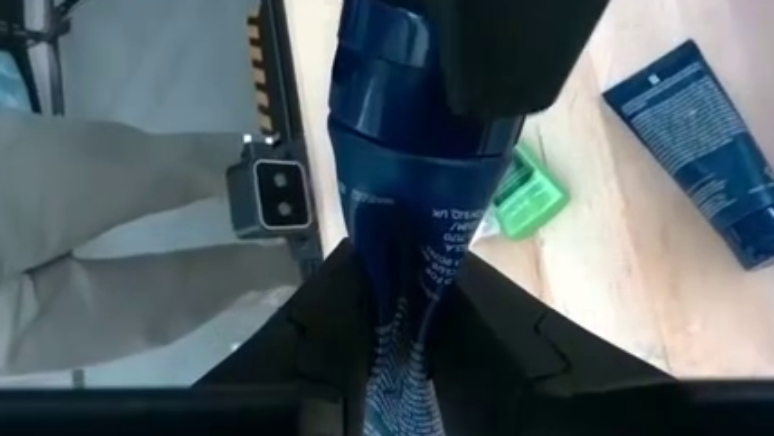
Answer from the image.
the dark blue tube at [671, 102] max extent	10.1 cm
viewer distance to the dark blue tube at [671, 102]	26.7 cm
